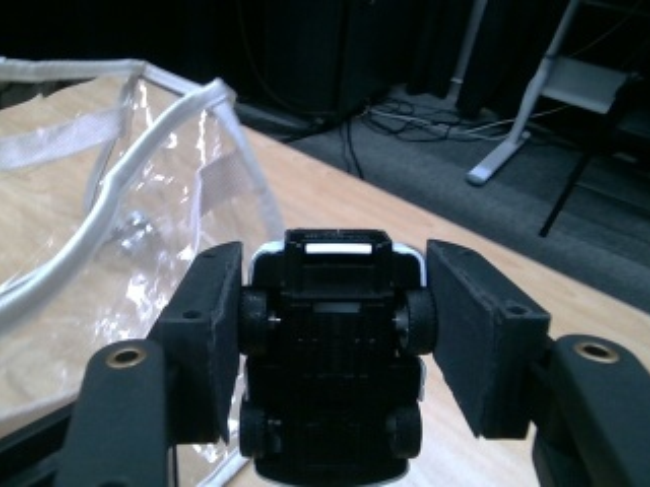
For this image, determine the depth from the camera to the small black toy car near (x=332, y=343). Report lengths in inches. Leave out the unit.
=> 3.7
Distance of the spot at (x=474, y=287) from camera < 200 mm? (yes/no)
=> Yes
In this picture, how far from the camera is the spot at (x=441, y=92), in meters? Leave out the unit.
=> 2.126
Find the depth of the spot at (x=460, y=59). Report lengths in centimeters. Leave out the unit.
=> 203.3
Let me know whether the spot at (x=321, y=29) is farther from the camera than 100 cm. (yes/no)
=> Yes
